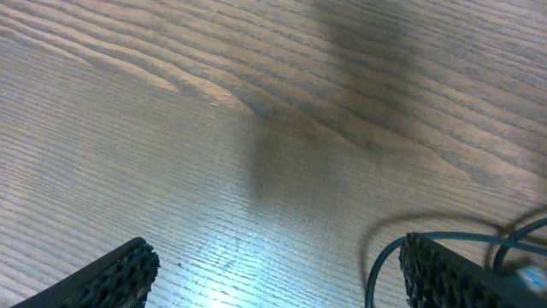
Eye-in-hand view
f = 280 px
What depth does the camera see the point at x=272, y=229 at in inches? About 7.7 inches from the camera.
distance the point at x=438, y=145 and the point at x=208, y=97
(in inches) The distance is about 6.7 inches.
What's the distance to the point at x=201, y=235 from the camera position in inches? I'd say 7.8 inches.
What's the depth to the point at x=458, y=28 in inches? 8.0 inches or so.
How far is the point at x=208, y=97 from me, looking through this camera in inches? 8.1 inches, roughly.
The point at x=201, y=235 is how far from the point at x=458, y=28 in inches? It's about 9.5 inches.
how far away is the point at x=438, y=145 from the camera in this shot
(in inches) I'd say 7.7 inches.
